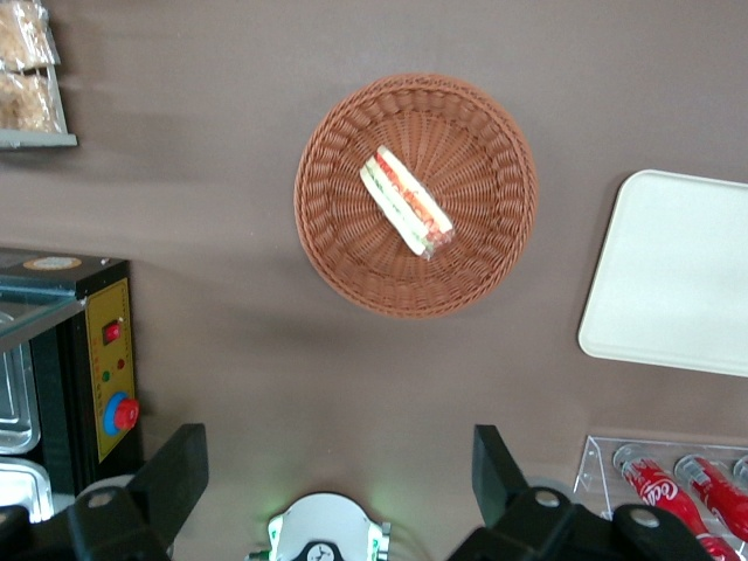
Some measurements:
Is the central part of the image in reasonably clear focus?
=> Yes, the central part of the image is reasonably clear.
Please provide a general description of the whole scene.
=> The photo shows a greyish-brown surface with a round woven basket holding a wrapped food item near the centre and a pale rectangular tray to the right. A black and yellow appliance with a red knob and some packaged goods on a rack are on the left, while red bottles lie in a clear container at the lower right. Black gripper parts and a white device appear along the bottom edge.
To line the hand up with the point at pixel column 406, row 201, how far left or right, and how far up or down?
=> 1.8 in to the right, 3.5 in up
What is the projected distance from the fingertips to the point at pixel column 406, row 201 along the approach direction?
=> 14.5 in
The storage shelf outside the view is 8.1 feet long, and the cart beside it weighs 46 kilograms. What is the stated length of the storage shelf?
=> 8.1 feet
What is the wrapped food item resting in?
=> The wrapped food item is resting in a round woven basket.
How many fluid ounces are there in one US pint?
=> There are 16 US fluid ounces in one US pint.
